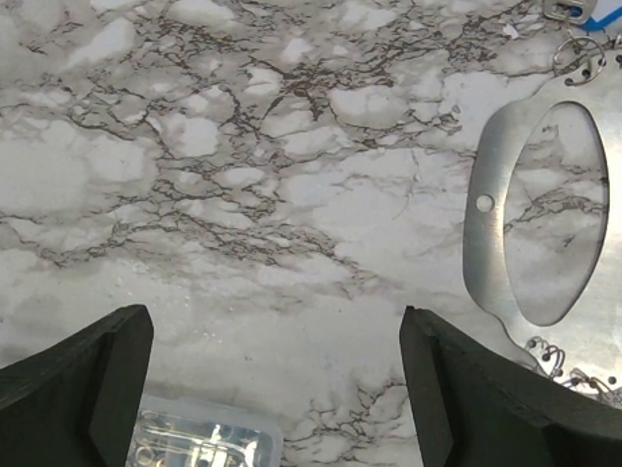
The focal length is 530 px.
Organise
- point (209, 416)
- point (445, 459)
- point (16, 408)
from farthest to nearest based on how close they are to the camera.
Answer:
1. point (209, 416)
2. point (445, 459)
3. point (16, 408)

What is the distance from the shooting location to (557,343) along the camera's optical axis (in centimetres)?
26.8

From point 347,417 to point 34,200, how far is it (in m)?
0.201

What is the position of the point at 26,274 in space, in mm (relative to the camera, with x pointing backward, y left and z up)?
(-276, 152, -22)

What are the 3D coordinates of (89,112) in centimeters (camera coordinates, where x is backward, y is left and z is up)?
(-28.2, 11.9, 6.5)

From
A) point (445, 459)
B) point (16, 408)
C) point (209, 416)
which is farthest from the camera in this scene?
point (209, 416)

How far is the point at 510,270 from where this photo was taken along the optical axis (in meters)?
0.271

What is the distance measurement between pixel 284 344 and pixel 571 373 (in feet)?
0.480

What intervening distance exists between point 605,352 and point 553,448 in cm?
23.8

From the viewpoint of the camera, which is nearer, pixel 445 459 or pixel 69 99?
pixel 445 459

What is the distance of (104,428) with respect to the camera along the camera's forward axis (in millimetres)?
114

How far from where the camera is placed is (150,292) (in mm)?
274

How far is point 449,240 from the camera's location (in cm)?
27.3

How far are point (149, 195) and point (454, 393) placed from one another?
21.4 cm

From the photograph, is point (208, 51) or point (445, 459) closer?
point (445, 459)

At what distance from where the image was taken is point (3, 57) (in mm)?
286

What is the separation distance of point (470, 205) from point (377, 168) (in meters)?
0.051

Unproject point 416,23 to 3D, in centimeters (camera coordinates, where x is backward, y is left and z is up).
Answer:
(-28.2, -5.5, 11.0)

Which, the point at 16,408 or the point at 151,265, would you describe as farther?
the point at 151,265

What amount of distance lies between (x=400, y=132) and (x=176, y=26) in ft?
0.435

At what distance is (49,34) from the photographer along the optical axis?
28.6 centimetres

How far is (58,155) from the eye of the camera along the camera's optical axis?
28.1 cm

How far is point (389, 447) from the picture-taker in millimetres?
265
